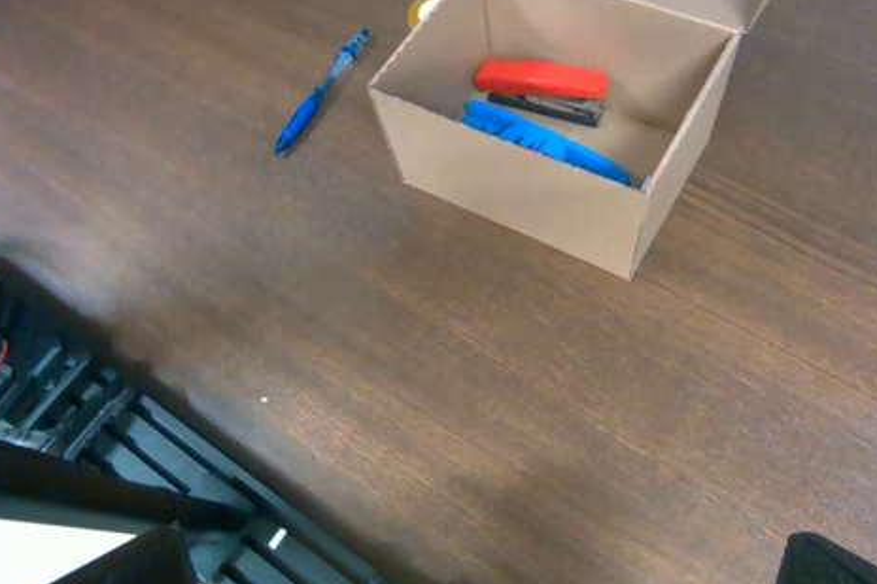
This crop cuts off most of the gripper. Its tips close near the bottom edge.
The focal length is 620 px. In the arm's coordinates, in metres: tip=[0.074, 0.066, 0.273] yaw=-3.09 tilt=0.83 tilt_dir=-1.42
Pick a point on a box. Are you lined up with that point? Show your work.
Box: at (658, 40)
Where the gripper would land if lowered straight down: (541, 582)
Offset right in the picture ≈ 0.089 m
Offset up in the picture ≈ 0.335 m
Picture right, in the arm's axes = (cos(yaw), sin(yaw)) = (cos(-3.09), sin(-3.09)) = (-0.999, -0.052)
Picture up, in the arm's axes = (-sin(yaw), cos(yaw)) = (0.052, -0.999)
Move = offset right · picture right + offset up · picture up = 0.089 · (-0.999, -0.052) + 0.335 · (0.052, -0.999) = (-0.071, -0.339) m
New position = tip + move = (0.074, 0.066) + (-0.071, -0.339) = (0.003, -0.273) m
Length of the move = √((-0.071)² + (-0.339)²) = 0.346 m
Lined up (within 0.02 m)? 0.346 ≥ 0.02, so no
